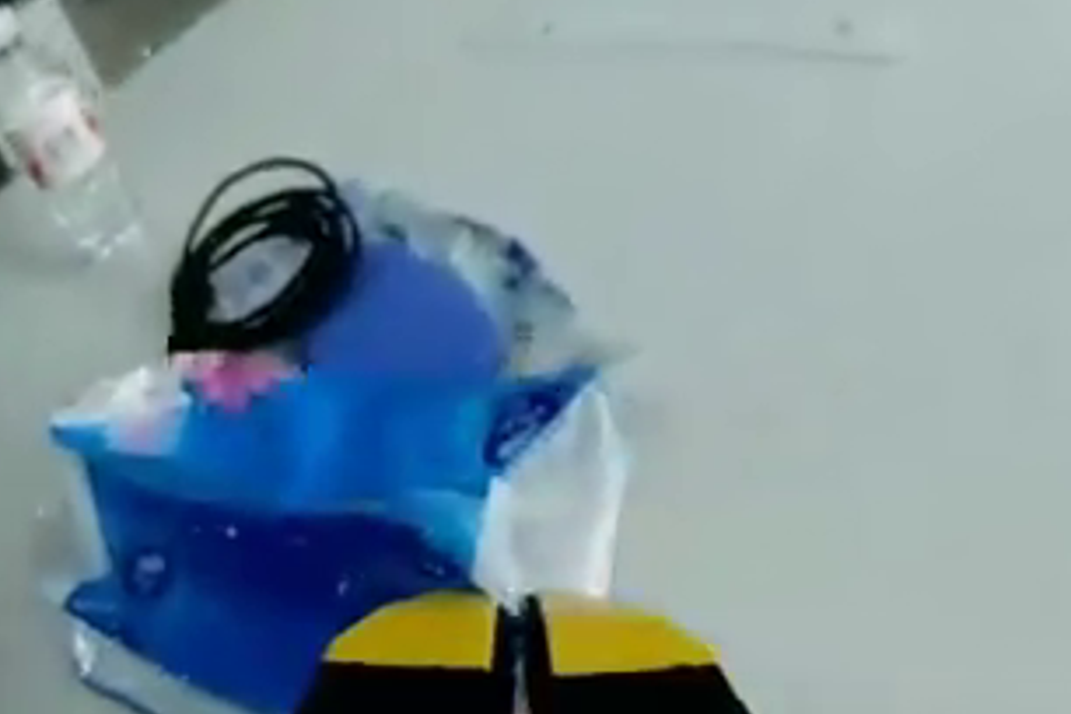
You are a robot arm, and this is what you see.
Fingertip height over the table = 3.4 in.
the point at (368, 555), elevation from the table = 4.0 in.
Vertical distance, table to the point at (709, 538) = 0.0 in.
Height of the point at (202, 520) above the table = 4.0 in.
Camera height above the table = 8.3 in.
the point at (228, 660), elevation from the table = 3.1 in.
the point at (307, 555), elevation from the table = 3.9 in.
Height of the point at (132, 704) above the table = 0.0 in.
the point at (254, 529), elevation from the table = 4.0 in.
